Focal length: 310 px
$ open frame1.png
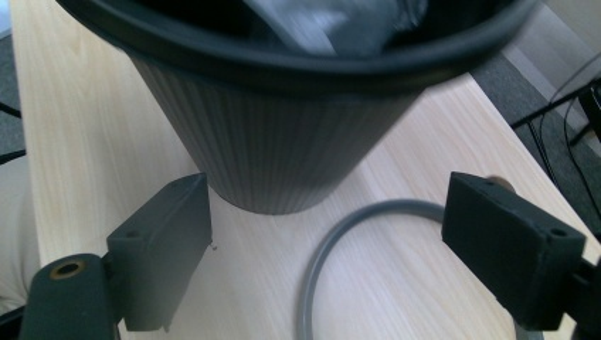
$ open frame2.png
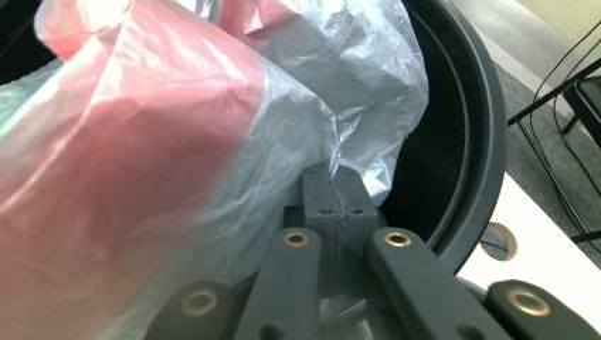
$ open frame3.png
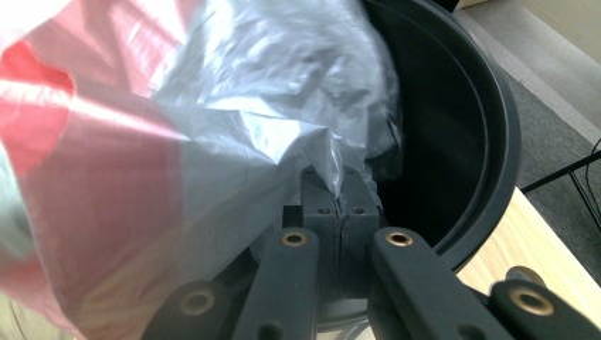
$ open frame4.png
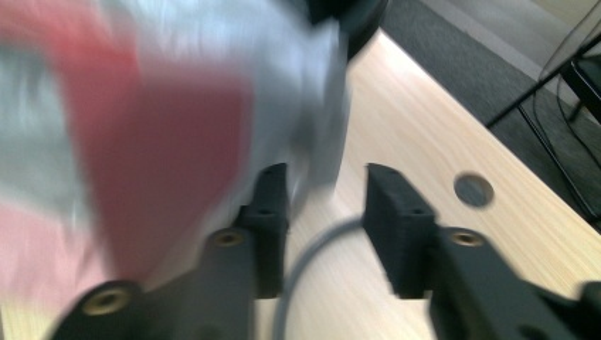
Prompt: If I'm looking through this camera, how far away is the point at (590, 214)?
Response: The estimated depth of the point at (590, 214) from the camera is 103.2 centimeters.

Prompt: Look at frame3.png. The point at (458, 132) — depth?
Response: Measured from the camera, the point at (458, 132) is 19.8 centimeters away.

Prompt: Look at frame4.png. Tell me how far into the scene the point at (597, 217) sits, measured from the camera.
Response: In camera coordinates, the point at (597, 217) has a depth of 85.4 centimeters.

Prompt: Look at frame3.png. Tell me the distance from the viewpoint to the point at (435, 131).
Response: Seen from the camera, the point at (435, 131) lies at a depth of 21.9 centimeters.

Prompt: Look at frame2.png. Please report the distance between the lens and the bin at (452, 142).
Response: The estimated depth of the bin at (452, 142) from the camera is 14.9 centimeters.

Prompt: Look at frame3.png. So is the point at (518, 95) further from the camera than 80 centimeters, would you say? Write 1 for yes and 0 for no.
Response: 1

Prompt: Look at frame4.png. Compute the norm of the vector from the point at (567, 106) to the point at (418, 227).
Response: The straight-line distance between the point at (567, 106) and the point at (418, 227) is 161.9 centimeters.

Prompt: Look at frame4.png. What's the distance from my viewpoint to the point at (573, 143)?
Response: The camera is separated from the point at (573, 143) by 119.7 centimeters.

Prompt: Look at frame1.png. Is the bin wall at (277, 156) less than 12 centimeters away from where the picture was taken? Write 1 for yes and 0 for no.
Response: 0

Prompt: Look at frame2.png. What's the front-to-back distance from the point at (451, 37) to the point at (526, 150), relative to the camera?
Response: The distance from the camera to the point at (526, 150) exceeds that to the point at (451, 37) by 107.9 centimeters.

